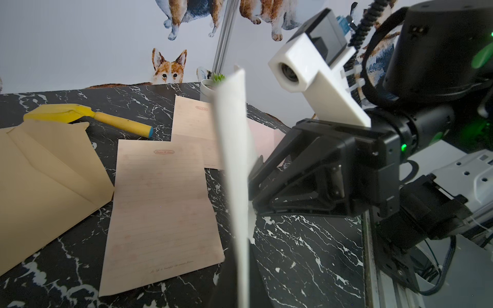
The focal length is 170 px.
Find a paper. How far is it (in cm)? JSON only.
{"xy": [163, 242], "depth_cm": 22.9}
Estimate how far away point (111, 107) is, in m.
0.402
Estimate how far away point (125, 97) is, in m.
0.455
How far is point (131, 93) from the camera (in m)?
0.481
